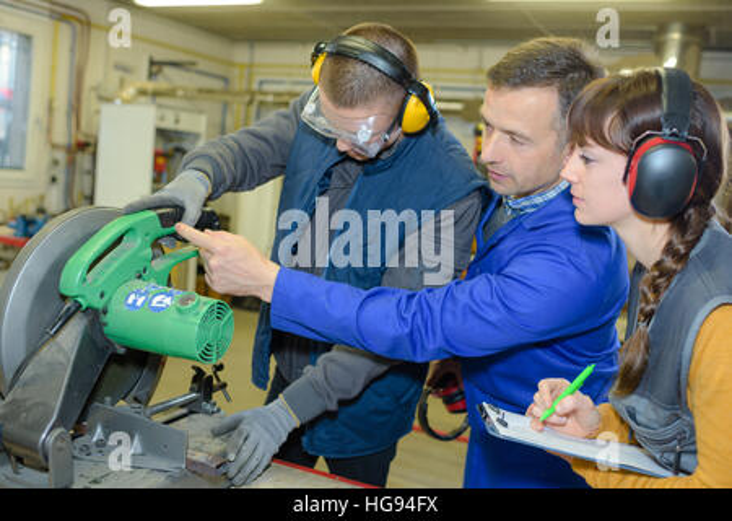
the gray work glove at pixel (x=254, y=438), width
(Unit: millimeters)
100

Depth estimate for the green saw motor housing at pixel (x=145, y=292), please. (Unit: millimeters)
1467

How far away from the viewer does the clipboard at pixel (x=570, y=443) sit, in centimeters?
131.1

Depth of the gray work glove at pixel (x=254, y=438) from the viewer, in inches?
58.5

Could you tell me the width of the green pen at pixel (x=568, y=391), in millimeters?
11

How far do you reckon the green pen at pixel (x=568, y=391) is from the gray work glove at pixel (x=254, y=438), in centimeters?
51.3

